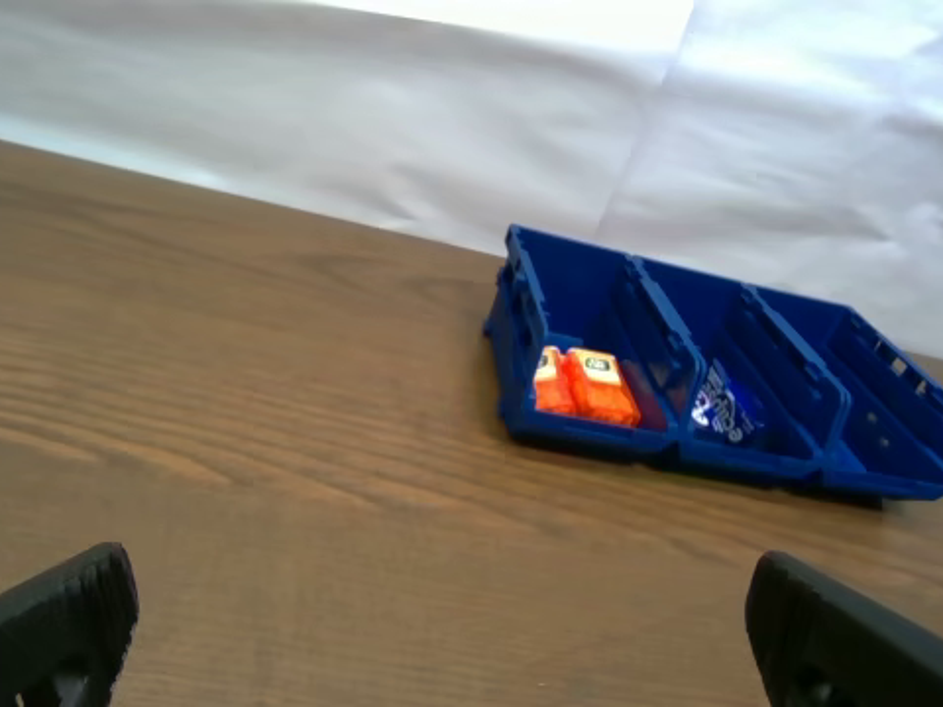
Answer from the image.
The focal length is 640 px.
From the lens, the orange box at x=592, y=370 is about 41.9 cm away.
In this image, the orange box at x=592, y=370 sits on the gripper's right.
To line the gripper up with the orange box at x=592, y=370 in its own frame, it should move 8.8 cm right and 12.2 cm down.
